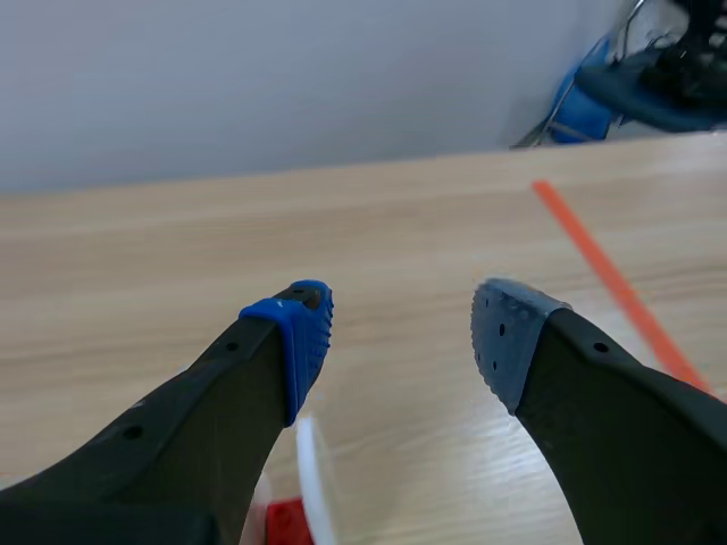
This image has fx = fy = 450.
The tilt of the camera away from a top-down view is 44°.
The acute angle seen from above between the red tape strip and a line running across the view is 78°.
